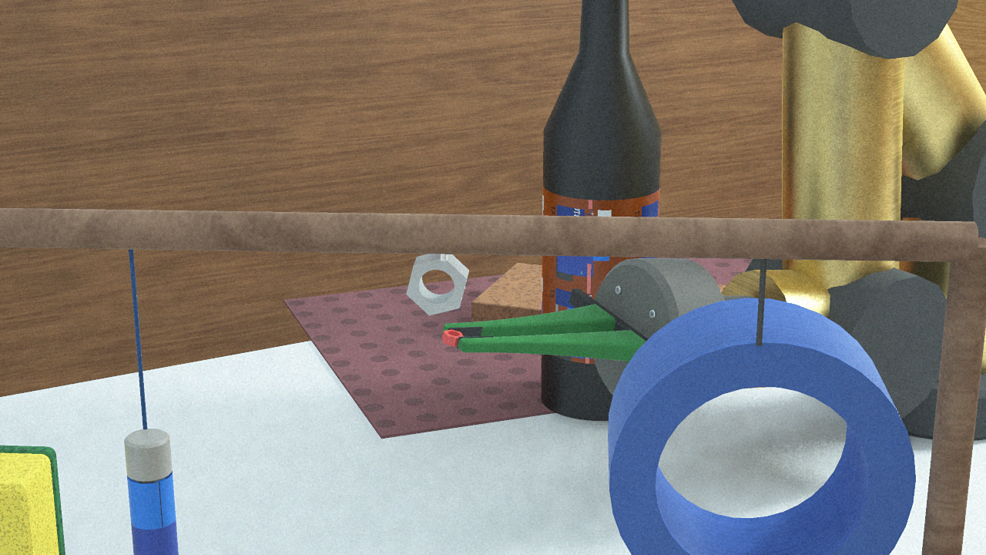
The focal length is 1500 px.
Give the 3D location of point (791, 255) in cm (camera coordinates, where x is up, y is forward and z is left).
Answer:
(0.7, 50.9, -10.1)

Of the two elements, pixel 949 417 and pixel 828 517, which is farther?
pixel 828 517

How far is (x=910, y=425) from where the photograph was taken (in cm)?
96.5

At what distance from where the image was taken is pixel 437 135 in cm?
154.2

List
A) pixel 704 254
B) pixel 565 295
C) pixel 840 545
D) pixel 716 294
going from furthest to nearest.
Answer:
pixel 565 295 > pixel 716 294 > pixel 840 545 > pixel 704 254

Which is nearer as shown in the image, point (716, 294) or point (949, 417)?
point (949, 417)

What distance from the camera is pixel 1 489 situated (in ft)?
1.829

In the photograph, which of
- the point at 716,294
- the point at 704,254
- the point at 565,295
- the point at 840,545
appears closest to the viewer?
the point at 704,254

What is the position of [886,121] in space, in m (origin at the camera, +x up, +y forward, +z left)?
(0.089, 0.858, -0.224)

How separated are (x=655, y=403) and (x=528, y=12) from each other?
106.8cm

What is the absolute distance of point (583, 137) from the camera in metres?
0.934

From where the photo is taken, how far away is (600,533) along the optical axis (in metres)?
0.844

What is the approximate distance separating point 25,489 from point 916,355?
0.541m

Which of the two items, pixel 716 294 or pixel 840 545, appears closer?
pixel 840 545

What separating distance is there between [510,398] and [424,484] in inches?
5.45

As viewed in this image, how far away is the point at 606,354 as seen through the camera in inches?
31.70

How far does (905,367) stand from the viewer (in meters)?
0.890

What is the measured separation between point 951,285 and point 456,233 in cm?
17.0

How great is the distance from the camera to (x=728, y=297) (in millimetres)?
870

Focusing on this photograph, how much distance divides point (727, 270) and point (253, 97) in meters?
0.482

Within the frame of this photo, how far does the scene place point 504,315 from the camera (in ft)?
3.718

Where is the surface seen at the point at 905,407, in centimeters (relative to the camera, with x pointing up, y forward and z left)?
(-7.8, 90.0, -24.7)

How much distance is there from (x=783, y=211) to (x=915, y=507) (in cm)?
18.9
